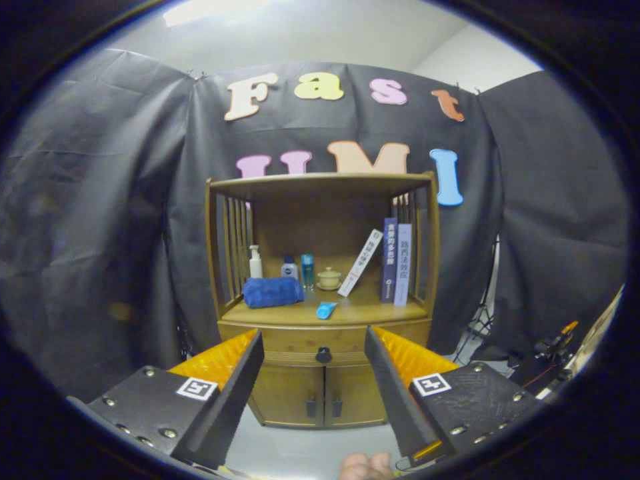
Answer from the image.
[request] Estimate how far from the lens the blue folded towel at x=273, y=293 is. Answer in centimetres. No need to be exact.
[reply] Roughly 58 cm.
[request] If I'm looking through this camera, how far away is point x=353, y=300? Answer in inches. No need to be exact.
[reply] Roughly 25 in from the viewpoint.
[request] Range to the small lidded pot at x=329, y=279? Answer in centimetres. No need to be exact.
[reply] I'd estimate 72 cm.
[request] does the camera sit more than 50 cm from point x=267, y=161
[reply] Yes.
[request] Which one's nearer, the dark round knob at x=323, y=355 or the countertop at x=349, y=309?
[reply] The dark round knob is closer.
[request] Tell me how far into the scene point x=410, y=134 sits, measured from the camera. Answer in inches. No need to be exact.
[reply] Depth: 32 in.
